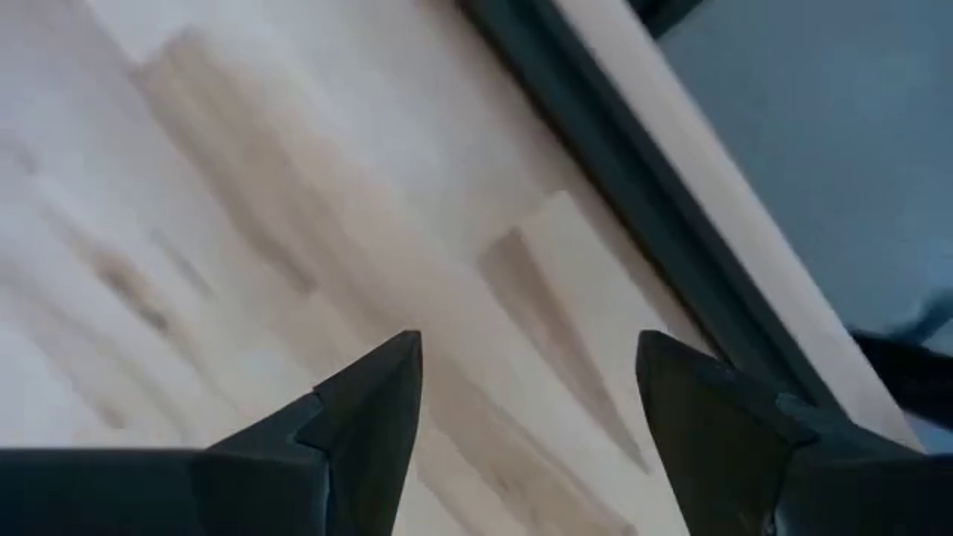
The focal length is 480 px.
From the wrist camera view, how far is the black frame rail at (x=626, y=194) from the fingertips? 7 centimeters
